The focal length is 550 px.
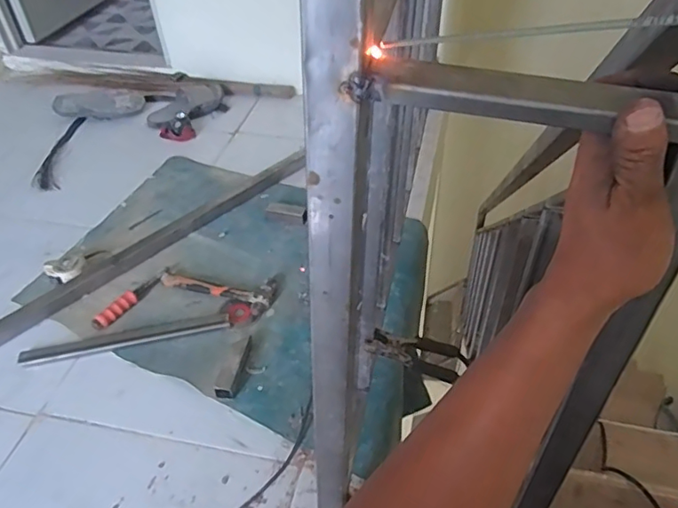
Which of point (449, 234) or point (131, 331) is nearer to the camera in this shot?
point (131, 331)

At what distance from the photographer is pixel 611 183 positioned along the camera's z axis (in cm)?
28.6

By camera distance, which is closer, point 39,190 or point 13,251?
point 13,251

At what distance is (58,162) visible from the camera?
1628 millimetres

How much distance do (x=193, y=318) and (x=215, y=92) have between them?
997 millimetres

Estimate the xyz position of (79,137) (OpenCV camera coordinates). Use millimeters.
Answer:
(-810, -366, 1737)

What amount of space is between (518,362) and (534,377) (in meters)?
0.012

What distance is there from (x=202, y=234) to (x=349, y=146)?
3.680 ft

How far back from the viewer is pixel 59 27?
2.277 meters

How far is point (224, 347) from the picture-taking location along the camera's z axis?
1107 mm

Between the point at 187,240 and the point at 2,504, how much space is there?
66.5cm

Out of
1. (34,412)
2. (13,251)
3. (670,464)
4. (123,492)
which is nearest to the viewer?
(123,492)

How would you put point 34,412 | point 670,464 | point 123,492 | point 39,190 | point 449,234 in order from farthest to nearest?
1. point 449,234
2. point 39,190
3. point 670,464
4. point 34,412
5. point 123,492

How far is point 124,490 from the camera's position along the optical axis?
0.909 m

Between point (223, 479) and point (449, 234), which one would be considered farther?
point (449, 234)

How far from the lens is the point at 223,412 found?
1.024 meters

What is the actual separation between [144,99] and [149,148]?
0.810 feet

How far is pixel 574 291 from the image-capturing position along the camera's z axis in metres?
0.301

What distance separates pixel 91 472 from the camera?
3.078 ft

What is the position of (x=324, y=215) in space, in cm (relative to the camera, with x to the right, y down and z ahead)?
(-0.9, -2.6, 37.0)

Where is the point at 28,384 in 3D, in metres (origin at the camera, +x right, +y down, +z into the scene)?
(-0.594, 0.250, 1.067)

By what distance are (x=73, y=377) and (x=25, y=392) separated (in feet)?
0.275

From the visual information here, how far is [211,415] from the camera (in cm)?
101.6
